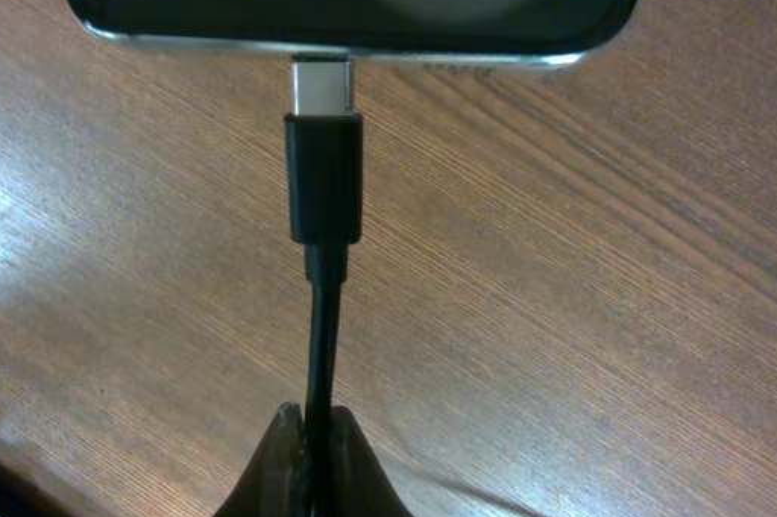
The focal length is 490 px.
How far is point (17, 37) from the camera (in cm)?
29.2
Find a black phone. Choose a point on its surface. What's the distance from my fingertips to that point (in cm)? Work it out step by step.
Where the fingertips would meet: at (321, 429), depth ≈ 9.5 cm
Black phone: at (475, 20), depth ≈ 5.7 cm
Ahead = object depth − fingertip depth = 5.7 − 9.5 = -3.8 cm
Right of the fingertips ≈ 1.8 cm
Down from the fingertips ≈ -6.2 cm
Total distance = √(ahead² + right² + down²) = √((-3.8)² + 1.8² + (-6.2)²) = 7.5 cm
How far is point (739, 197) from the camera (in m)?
0.251
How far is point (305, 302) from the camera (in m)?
0.277
